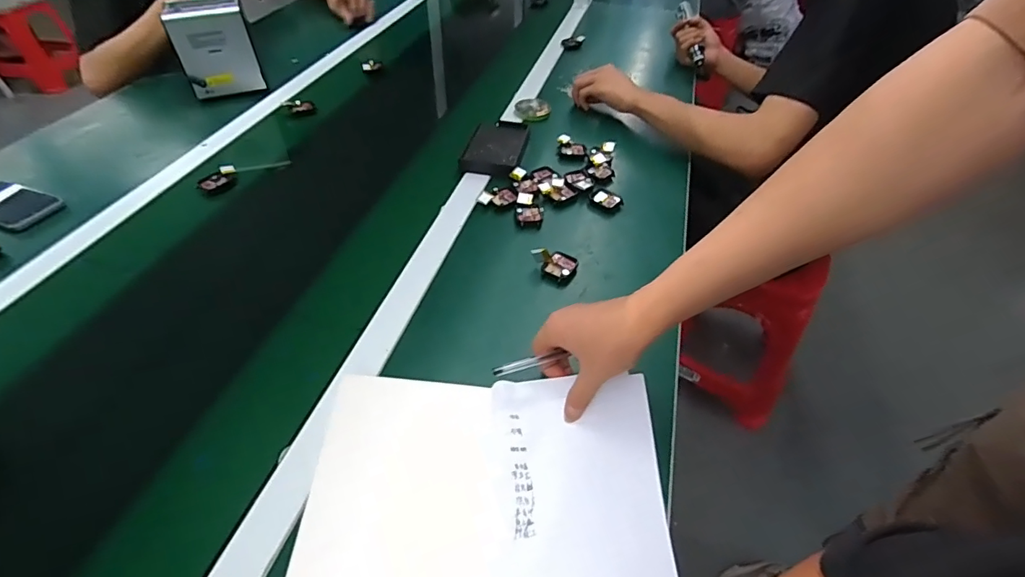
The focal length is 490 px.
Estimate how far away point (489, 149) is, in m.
0.80
